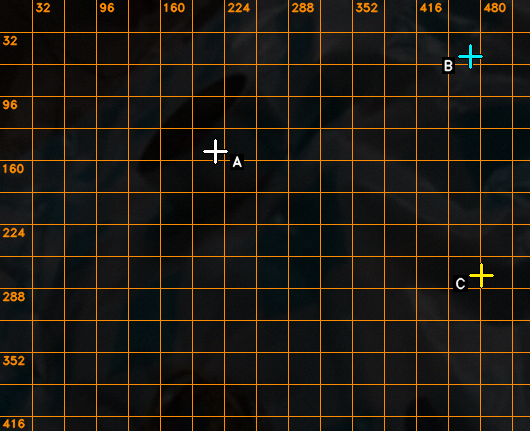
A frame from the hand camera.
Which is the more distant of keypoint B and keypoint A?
keypoint A

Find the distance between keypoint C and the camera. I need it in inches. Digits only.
4.9

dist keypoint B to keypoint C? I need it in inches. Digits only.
4.7

